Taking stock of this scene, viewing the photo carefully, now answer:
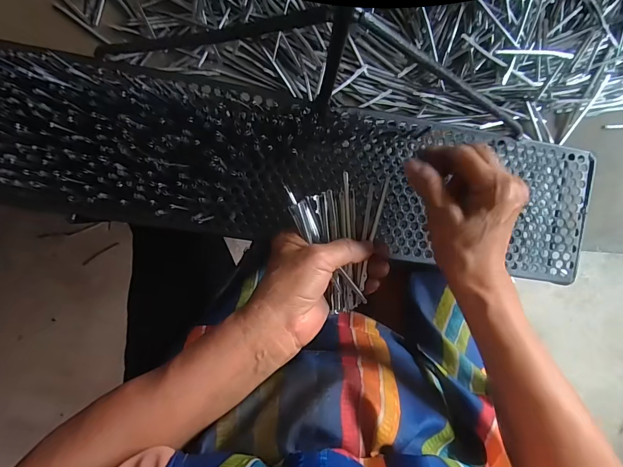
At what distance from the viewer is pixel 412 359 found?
15.46 inches

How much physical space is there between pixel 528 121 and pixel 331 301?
1.144 feet

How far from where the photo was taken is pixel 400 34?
0.431 metres

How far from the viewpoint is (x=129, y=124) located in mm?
309

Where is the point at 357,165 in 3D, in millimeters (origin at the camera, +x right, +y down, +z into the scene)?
(47, -69, 357)

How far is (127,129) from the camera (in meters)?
0.309

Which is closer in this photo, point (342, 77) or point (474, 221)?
point (474, 221)

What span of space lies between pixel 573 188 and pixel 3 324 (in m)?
1.224

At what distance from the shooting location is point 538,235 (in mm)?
375

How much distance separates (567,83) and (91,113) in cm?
52.4

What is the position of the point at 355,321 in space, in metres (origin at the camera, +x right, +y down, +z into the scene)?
(0.057, 0.110, 0.446)

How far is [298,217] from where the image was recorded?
11.89 inches

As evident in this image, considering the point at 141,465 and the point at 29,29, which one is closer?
the point at 141,465

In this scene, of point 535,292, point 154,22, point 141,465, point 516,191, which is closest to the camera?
point 141,465

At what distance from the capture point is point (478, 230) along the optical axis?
25.4 centimetres

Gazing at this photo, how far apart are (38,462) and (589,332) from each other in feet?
4.089

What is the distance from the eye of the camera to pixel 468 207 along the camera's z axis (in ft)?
0.845

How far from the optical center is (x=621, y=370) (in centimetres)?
100.6

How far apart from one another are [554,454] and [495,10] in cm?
44.4

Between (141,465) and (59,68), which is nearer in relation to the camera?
(141,465)

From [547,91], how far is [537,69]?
0.030m

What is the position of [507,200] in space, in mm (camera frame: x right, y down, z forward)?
(141, -23, 249)

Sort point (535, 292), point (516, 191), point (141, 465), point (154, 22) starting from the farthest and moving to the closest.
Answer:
1. point (535, 292)
2. point (154, 22)
3. point (516, 191)
4. point (141, 465)
